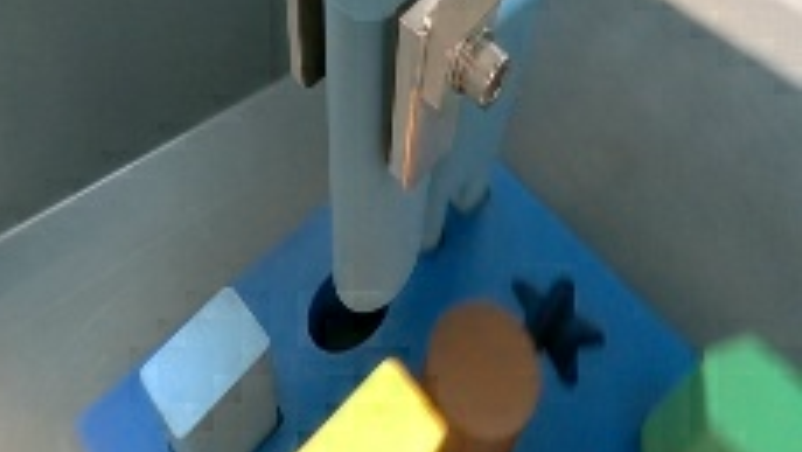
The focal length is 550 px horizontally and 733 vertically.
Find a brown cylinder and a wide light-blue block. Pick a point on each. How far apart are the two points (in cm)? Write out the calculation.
Brown cylinder: at (481, 369), depth ≈ 19.3 cm
Wide light-blue block: at (211, 387), depth ≈ 18.6 cm
Offset across the image ≈ 9.4 cm
Depth offset = 19.3 − 18.6 = 0.7 cm
Straight-line distance = √(offset across the image² + depth offset²) = √(9.4² + 0.7²) = 9.4 cm
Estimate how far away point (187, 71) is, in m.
0.362
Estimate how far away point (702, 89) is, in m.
0.292
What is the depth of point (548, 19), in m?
0.345
